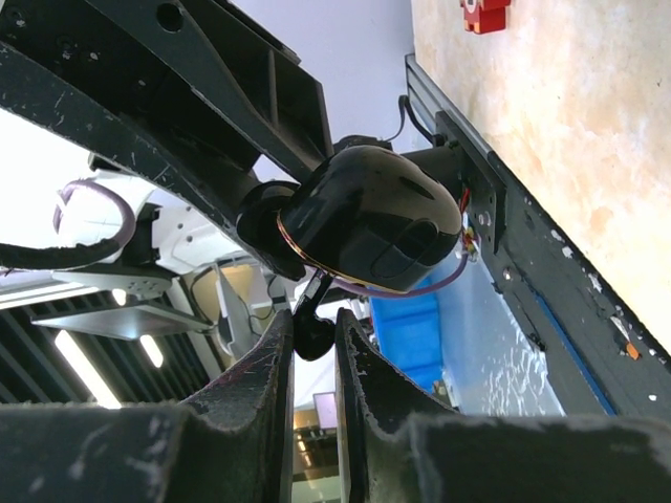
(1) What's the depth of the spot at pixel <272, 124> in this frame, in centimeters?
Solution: Roughly 15 cm.
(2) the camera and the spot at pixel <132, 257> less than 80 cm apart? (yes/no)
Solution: Yes.
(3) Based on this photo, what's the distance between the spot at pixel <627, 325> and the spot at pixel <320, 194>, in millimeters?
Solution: Approximately 202 mm.
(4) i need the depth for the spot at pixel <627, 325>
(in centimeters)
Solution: 23 cm or so.
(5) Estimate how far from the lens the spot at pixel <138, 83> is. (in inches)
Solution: I'd say 7 in.
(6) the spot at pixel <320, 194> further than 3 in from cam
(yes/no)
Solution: Yes.
